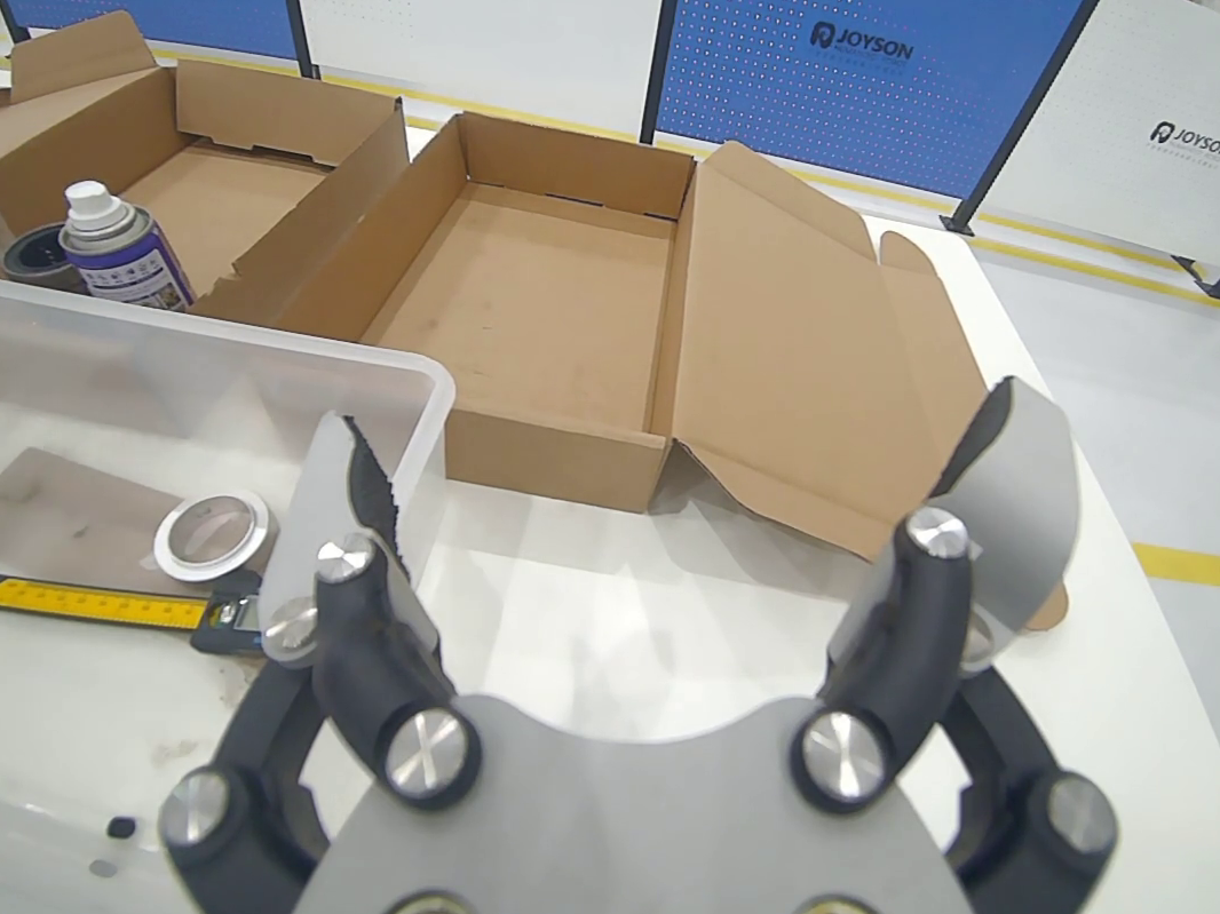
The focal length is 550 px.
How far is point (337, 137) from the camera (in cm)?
46.7
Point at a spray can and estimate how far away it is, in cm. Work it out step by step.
Pixel: (121, 252)
Edge pixels: (82, 276), (159, 228)
Size in pixels = √((159 − 82)² + (276 − 228)²) = 91 px
Real size ≈ 4.4 cm
Distance = focal length × real size / size in pixels = 550 × 4.4 / 91 = 26.6 cm
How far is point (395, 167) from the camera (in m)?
0.473
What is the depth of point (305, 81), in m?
0.449
